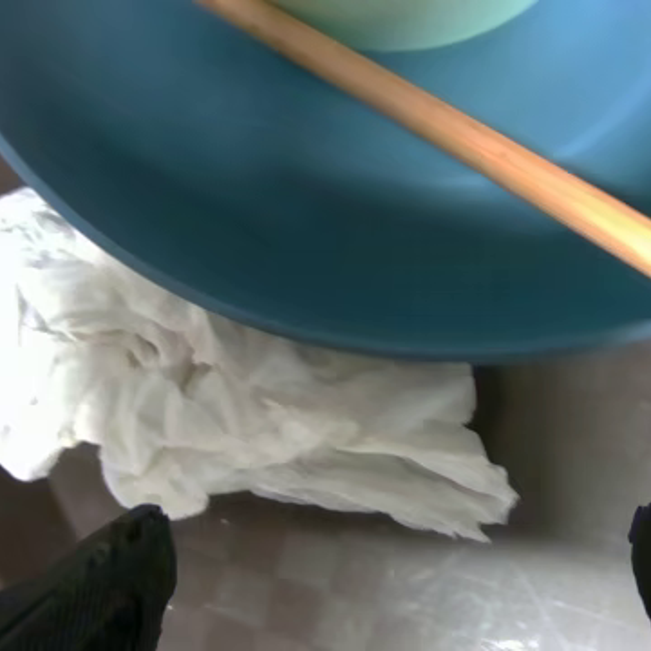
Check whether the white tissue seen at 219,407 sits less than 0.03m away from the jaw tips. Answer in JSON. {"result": false}
